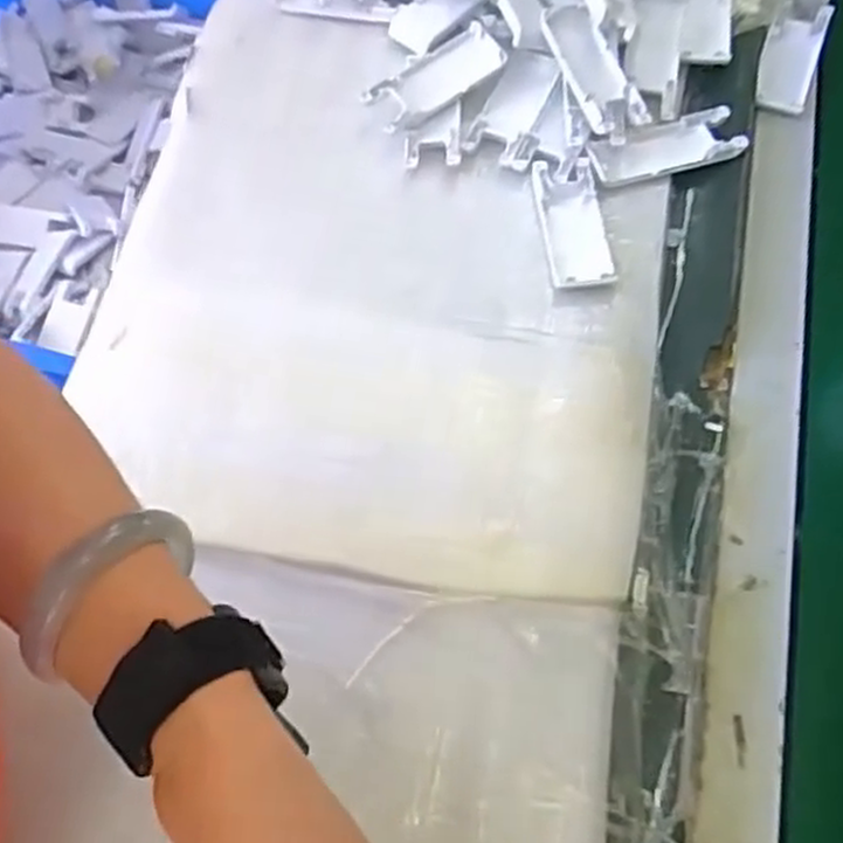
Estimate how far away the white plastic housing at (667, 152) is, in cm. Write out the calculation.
Edges: (595, 176), (746, 137)
True span ≈ 10.9 cm
Span in the image = √((746 − 595)² + (176 − 137)²) = 156 px
Focal length ≈ 880 px
Depth = focal length × true span ÷ span in the image = 880 × 10.9 ÷ 156 = 61.5 cm
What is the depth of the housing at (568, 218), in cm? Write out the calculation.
Edges: (544, 161), (571, 292)
True span ≈ 9.0 cm
Span in the image = √((571 − 544)² + (292 − 161)²) = 134 px
Depth = focal length × true span ÷ span in the image = 880 × 9.0 ÷ 134 = 59.1 cm
